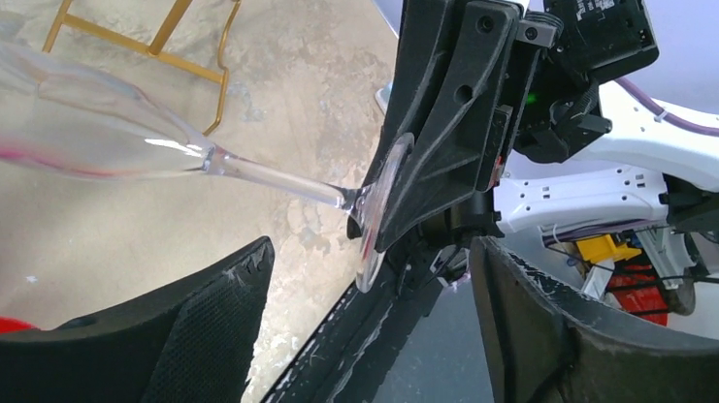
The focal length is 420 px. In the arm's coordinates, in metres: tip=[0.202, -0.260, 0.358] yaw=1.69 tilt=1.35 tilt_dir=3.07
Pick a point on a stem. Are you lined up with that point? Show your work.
Stem: at (225, 165)
Spot straight below the gripper: (150, 324)
Gap right in the picture ≈ -0.040 m, ignoring height (the point only appears right of the landing spot because of the viewpoint)
Gap up in the picture ≈ 0.041 m
Picture right, in the arm's axes = (cos(yaw), sin(yaw)) = (cos(1.69), sin(1.69)) = (-0.119, 0.993)
Picture up, in the arm's axes = (-sin(yaw), cos(yaw)) = (-0.993, -0.119)
Move = gap right * picture right + gap up * picture up = -0.040 * (-0.119, 0.993) + 0.041 * (-0.993, -0.119) = (-0.036, -0.045) m
New position = tip + move = (0.202, -0.260) + (-0.036, -0.045) = (0.166, -0.305) m
Length of the move = sqrt((-0.036)^2 + (-0.045)^2) = 0.058 m
Lined up (within 0.02 m)? 0.058 >= 0.02, so no
